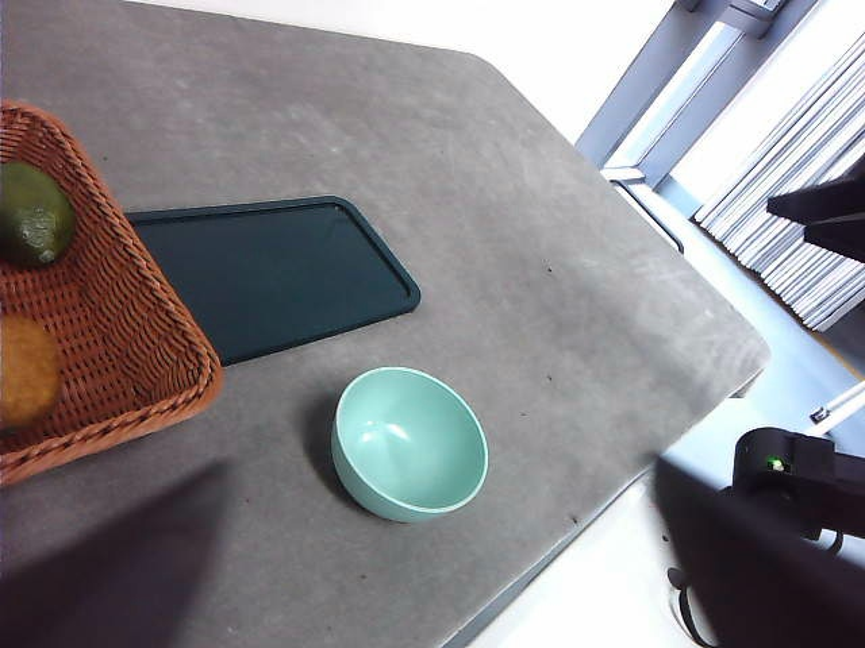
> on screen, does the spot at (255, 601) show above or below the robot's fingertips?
Below.
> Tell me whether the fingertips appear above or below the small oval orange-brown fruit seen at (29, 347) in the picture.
Below.
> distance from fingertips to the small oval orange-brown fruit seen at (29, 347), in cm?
32.3 cm.
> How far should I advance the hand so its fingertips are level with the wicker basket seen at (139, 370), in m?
0.269 m.
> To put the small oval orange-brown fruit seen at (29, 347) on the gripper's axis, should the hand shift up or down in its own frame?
Down.
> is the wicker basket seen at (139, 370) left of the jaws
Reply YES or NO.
YES.
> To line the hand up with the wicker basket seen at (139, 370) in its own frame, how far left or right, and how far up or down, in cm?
20.3 cm left, 10.2 cm down.
